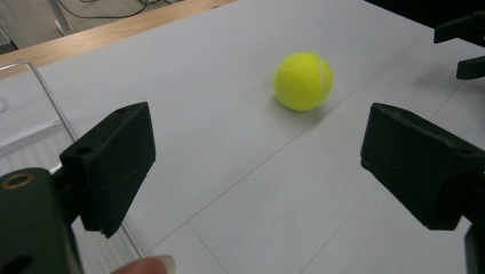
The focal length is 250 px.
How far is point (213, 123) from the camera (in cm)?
28.5
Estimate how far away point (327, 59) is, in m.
0.382
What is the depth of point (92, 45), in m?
0.407
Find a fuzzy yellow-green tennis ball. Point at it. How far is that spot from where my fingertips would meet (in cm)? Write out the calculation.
Where the fingertips would meet: pixel (253, 126), depth ~ 10.8 cm
Fuzzy yellow-green tennis ball: pixel (302, 80), depth ~ 26.2 cm
Ahead = object depth - fingertip depth = 26.2 - 10.8 = 15.4 cm
Right of the fingertips ~ 5.8 cm
Down from the fingertips ~ -5.5 cm
Straight-line distance = sqrt(ahead**2 + right**2 + down**2) = sqrt(15.4**2 + 5.8**2 + (-5.5)**2) = 17.4 cm
